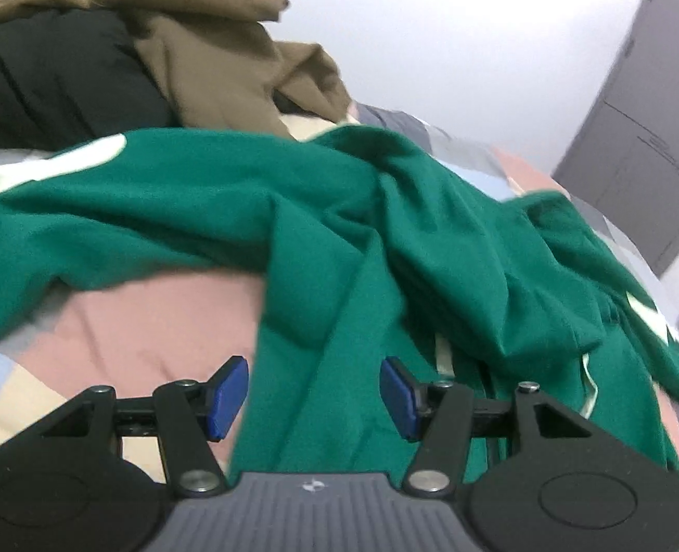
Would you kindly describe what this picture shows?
A green garment with white stripes on its sleeves lies spread over a pastel patchwork cover, with brown and black fabric behind it and a black gripper in the foreground.
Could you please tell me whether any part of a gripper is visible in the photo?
Yes, at the bottom.
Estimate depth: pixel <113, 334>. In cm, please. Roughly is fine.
24
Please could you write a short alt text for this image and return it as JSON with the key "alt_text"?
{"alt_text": "A green garment laid out on a patchwork cover, seen from above a black robotic gripper"}
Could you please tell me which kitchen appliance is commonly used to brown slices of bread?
A toaster.
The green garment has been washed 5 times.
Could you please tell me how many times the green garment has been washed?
The green garment has been washed 5 times.
